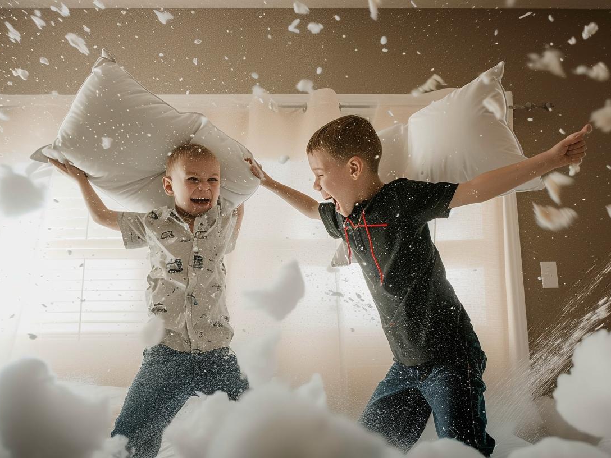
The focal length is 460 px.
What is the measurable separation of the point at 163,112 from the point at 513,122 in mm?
1310

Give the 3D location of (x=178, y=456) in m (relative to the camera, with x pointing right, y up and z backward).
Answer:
(-0.20, -0.36, -0.73)

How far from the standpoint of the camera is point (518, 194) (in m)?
1.74

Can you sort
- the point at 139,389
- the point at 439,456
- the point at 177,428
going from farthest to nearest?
the point at 139,389, the point at 177,428, the point at 439,456

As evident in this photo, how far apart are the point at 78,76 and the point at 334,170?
116 cm

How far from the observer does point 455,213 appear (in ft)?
5.48

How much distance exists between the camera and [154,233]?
965mm

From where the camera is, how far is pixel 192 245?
0.94 m

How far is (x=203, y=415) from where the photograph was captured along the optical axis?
698 mm

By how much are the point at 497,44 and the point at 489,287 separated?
904mm

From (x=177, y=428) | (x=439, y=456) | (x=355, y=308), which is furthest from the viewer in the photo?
(x=355, y=308)

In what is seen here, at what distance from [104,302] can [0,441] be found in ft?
3.12

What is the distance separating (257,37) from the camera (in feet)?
5.57

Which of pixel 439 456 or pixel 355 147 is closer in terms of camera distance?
pixel 439 456

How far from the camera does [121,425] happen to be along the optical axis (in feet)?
2.63

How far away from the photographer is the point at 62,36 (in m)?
1.64

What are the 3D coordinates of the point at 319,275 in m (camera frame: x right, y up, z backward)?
(0.04, -0.14, -1.44)

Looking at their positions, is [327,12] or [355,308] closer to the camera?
[355,308]

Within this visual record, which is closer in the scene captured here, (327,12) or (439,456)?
(439,456)

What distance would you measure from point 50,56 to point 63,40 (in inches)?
3.3

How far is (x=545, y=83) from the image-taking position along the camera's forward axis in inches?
69.0

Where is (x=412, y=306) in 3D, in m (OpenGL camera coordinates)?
(0.19, -0.14, -0.84)

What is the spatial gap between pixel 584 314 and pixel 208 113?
1.57m
